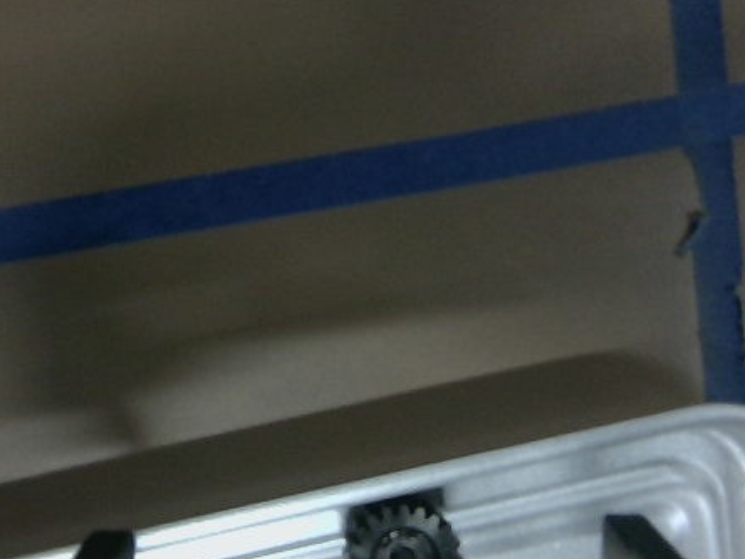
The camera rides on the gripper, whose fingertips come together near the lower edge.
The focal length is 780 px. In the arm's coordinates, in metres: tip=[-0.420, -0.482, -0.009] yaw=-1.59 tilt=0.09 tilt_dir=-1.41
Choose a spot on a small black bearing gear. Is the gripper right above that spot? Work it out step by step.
Small black bearing gear: pixel (401, 551)
Going straight down, the gripper lands at: (359, 537)
Gap right in the image ≈ 0.006 m
Gap up in the image ≈ 0.004 m
Image right, in the arm's axes = (cos(yaw), sin(yaw)) = (cos(-1.59), sin(-1.59)) = (-0.019, -1.000)
Image up, in the arm's axes = (-sin(yaw), cos(yaw)) = (1.000, -0.019)
Move = gap right × image right + gap up × image up = 0.006 × (-0.019, -1.000) + 0.004 × (1.000, -0.019) = (0.004, -0.006) m
New position = tip + move = (-0.420, -0.482) + (0.004, -0.006) = (-0.416, -0.488) m
Length of the move = √(0.004² + (-0.006)²) = 0.007 m
Lined up (within 0.02 m)? 0.007 < 0.02, so yes
